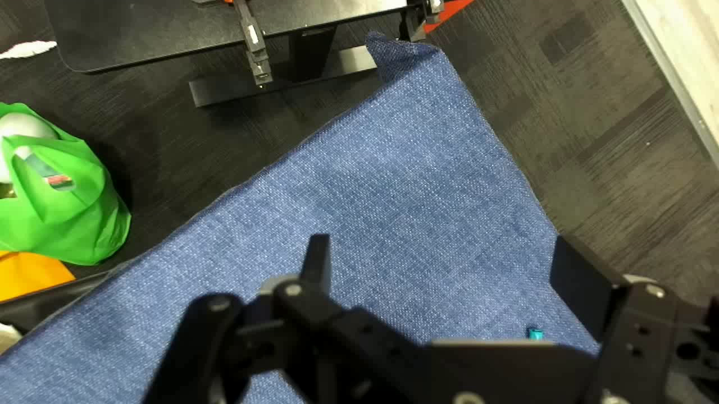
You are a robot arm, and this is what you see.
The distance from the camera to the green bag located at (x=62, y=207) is 86 centimetres.
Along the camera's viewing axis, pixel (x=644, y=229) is 142 centimetres out.
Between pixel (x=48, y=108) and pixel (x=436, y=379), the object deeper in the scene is pixel (x=48, y=108).
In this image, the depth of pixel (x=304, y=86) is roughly 120 centimetres.
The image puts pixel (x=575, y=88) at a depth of 134 centimetres.
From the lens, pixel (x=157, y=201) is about 116 centimetres away.
